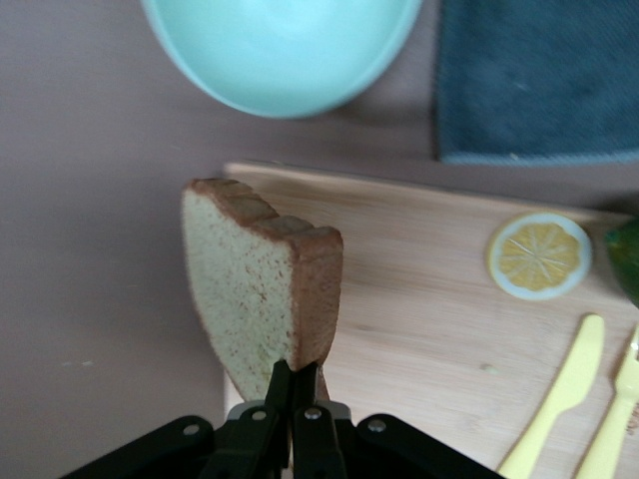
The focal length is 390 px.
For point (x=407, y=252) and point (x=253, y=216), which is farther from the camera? point (x=407, y=252)
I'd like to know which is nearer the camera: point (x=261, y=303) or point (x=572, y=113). point (x=261, y=303)
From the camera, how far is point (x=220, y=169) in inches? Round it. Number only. 11
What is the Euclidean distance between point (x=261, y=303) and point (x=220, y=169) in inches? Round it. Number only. 6
